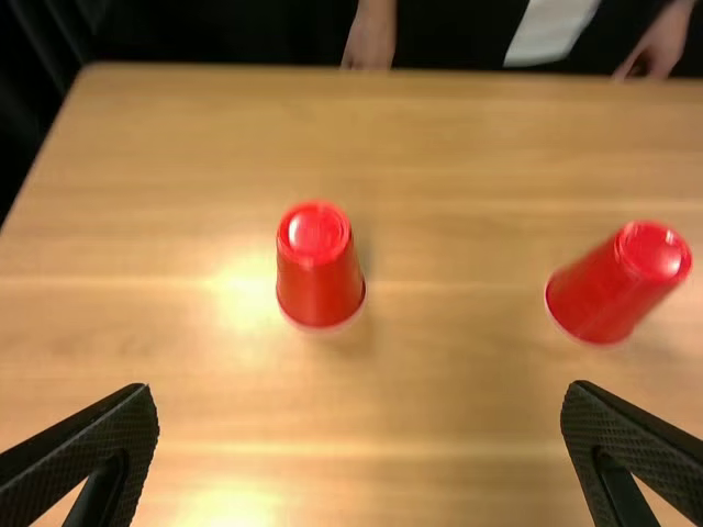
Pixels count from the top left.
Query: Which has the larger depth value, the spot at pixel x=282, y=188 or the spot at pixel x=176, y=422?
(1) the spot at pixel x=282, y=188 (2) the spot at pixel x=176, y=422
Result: (1)
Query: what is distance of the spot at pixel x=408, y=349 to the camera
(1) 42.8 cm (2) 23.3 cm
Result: (1)
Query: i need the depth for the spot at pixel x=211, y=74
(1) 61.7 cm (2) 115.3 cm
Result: (1)
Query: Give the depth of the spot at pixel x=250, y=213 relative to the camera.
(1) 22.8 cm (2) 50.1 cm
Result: (2)
